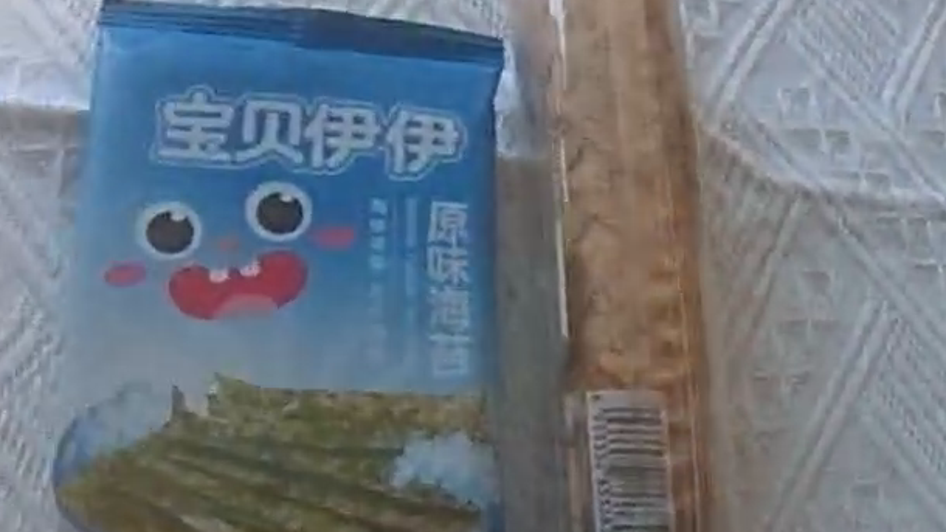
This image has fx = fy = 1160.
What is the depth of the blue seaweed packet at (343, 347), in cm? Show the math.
Actual size ≈ 8.2 cm
Endpoints: (65, 338), (497, 353)
Size in pixels = √((497 − 65)² + (353 − 338)²) = 432 px
Distance from the camera = focal length × actual size ÷ size in pixels = 1160 × 8.2 ÷ 432 = 22.0 cm
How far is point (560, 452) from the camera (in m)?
0.223
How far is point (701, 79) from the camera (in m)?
0.283
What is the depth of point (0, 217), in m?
0.222
